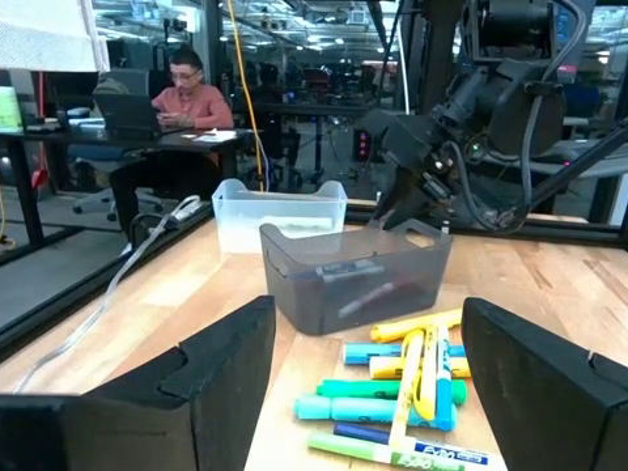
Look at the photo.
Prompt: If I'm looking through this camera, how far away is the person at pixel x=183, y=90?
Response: 2.48 meters.

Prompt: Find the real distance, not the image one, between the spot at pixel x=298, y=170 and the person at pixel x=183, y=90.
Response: Estimated: 1.33 meters.

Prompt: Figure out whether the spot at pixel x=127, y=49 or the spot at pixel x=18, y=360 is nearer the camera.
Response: Pretty sure it's the spot at pixel x=18, y=360.

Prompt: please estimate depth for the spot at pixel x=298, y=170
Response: Its depth is about 3.62 meters.

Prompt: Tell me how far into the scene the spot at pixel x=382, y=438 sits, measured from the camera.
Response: 0.29 meters or so.

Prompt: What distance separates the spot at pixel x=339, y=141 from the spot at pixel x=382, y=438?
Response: approx 3.48 meters

